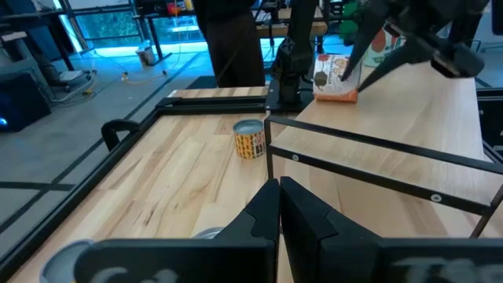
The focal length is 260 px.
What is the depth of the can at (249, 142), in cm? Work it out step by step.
Real size ≈ 8.1 cm
Edges: (247, 119), (252, 158)
Apparent size = √((252 - 247)² + (158 - 119)²) = 39 px
Depth = focal length × real size / apparent size = 260 × 8.1 / 39 = 54.0 cm
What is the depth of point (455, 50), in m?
0.26
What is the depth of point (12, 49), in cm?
272.9
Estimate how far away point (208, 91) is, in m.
0.81
